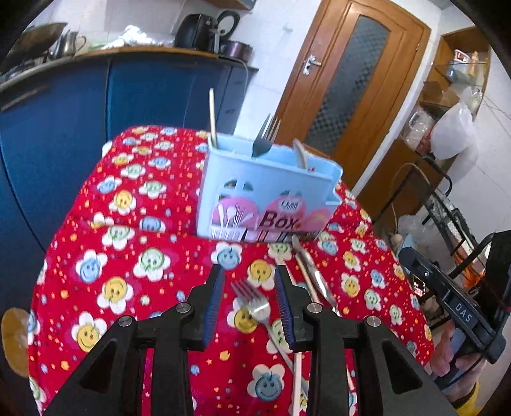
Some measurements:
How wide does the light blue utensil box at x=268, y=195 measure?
Around 0.128 m, I'd say.
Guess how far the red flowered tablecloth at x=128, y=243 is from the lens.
Estimated at 0.191 m.
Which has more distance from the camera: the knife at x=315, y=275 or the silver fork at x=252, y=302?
The knife is further away.
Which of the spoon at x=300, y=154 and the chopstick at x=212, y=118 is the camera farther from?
The spoon is further.
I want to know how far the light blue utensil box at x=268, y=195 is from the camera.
The depth is 0.211 m.
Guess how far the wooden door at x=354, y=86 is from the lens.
That's 1.055 m.
